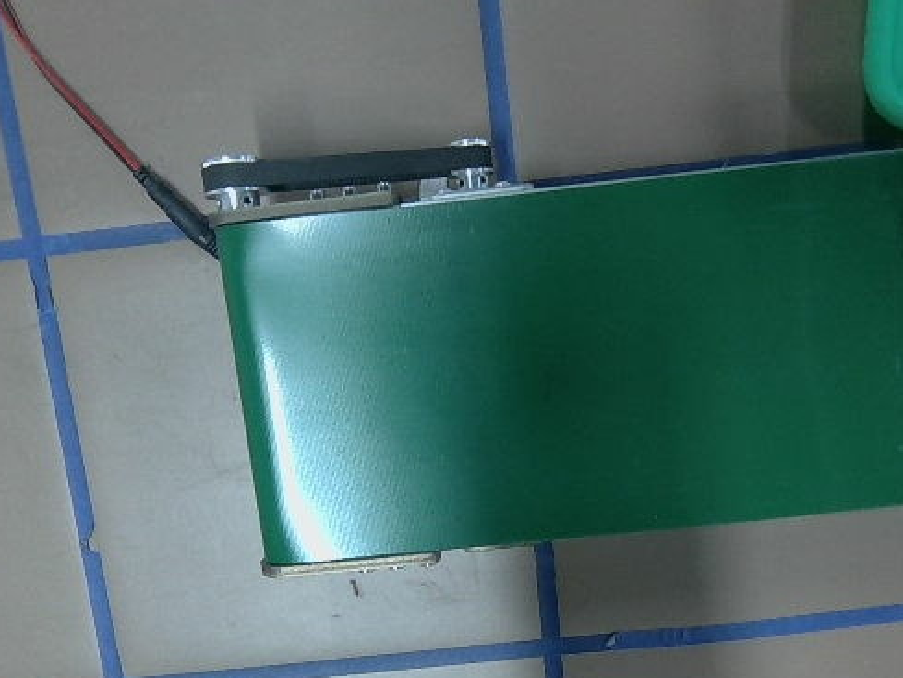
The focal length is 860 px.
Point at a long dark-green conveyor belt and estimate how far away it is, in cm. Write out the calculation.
Location: (785, 339)
Edge pixels: (617, 182), (655, 528)
Apparent size = sqrt((655 - 617)**2 + (528 - 182)**2) = 348 px
Physical size ~ 14.7 cm
Depth = focal length * physical size / apparent size = 860 * 14.7 / 348 = 36.3 cm
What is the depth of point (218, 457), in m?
0.446
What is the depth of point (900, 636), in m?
0.458
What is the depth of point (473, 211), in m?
0.353
